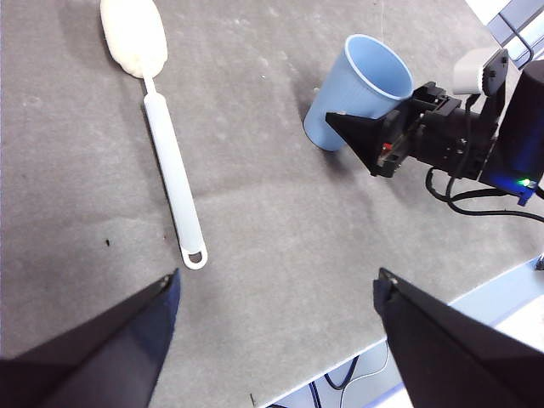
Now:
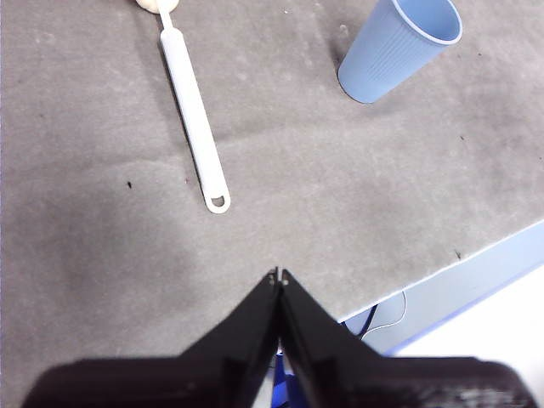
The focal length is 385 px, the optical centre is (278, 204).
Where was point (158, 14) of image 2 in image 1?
[142, 79]
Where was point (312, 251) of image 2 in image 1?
[288, 305]
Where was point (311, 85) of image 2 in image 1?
[287, 143]
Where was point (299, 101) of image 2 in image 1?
[276, 158]
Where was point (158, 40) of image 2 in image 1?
[142, 103]
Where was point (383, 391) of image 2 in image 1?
on the gripper
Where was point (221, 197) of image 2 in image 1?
[198, 253]
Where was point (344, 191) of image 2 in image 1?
[319, 245]
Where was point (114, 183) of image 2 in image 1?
[92, 241]
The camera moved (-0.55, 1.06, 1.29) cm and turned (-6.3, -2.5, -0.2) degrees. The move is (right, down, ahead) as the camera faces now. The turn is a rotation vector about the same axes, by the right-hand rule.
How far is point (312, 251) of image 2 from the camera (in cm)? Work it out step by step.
Match in image 1: (288, 305)
Lens distortion: small
With the camera's turn undone = (288, 305) rotated by (6.3, 2.5, 0.2) degrees = (304, 261)
Parallax in y = 261 - 251 = 10 px
Pixels from centre = 261 - 204 = 57 px
Depth = (focal length * move down - pixels from centre * move ahead) / parallax = (385 * 1.06 - 57 * 1.29) / 10 = (408.1 - 73.53) / 10 = 334.57 / 10 = 33.5 cm
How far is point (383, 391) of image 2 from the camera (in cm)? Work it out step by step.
Match in image 1: it moves with the camera, so can't triangulate
Estimated depth: about 5.2 cm
